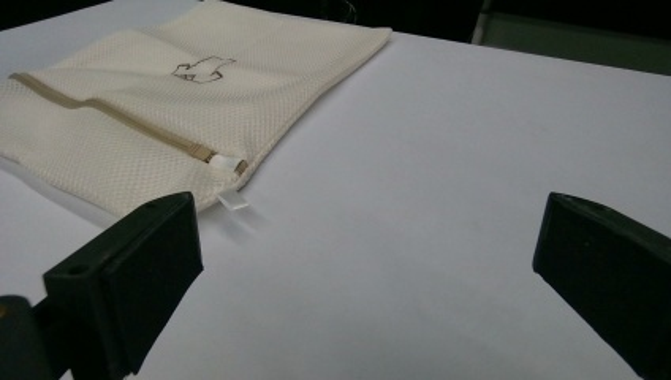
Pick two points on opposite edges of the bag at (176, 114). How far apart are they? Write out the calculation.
True span ≈ 35.1 cm
Endpoints: (22, 167), (383, 45)
Span in pixels = √((383 - 22)² + (167 - 45)²) = 381 px
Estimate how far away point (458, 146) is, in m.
0.269
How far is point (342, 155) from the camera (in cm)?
25.9
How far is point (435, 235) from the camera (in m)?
0.206
